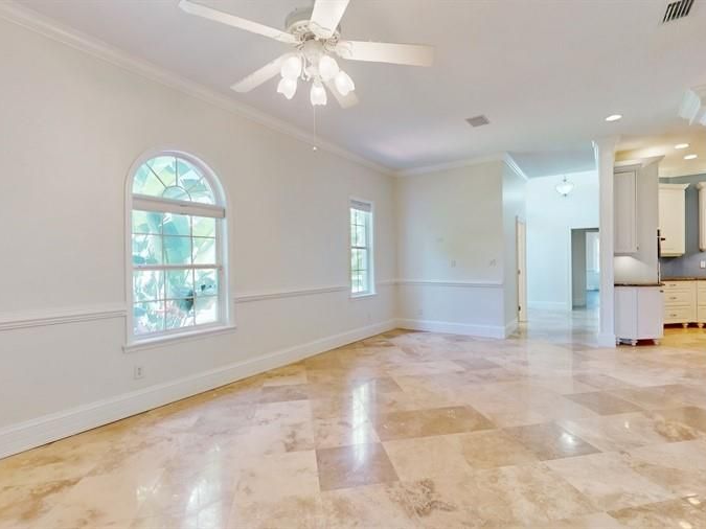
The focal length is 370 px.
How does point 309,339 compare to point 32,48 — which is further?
point 309,339

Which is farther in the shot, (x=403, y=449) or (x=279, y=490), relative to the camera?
(x=403, y=449)

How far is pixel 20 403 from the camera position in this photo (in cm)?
252

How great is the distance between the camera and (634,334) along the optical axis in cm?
501

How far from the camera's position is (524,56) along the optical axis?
290 centimetres

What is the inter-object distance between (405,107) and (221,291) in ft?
8.90

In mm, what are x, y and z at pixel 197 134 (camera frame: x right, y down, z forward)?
(-1453, -1223, 3540)

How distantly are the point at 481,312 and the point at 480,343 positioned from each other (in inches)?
26.0

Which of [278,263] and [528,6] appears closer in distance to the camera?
[528,6]

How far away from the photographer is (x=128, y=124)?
3.06m

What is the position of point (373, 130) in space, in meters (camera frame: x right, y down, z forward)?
(0.27, -1.67, 4.61)

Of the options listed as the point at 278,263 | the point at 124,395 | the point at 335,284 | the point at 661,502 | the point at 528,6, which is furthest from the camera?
the point at 335,284

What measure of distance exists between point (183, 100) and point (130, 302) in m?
1.86

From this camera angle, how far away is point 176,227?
138 inches

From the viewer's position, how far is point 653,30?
255 cm

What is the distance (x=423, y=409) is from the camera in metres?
3.04

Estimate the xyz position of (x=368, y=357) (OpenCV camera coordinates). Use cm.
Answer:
(21, 119, 477)

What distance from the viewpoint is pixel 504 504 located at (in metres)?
1.83

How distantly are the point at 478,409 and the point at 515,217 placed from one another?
4369 millimetres

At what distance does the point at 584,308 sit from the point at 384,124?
24.1 ft

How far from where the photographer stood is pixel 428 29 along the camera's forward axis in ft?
8.45

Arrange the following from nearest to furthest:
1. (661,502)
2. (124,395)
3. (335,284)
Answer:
(661,502) < (124,395) < (335,284)

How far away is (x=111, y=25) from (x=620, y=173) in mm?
6400
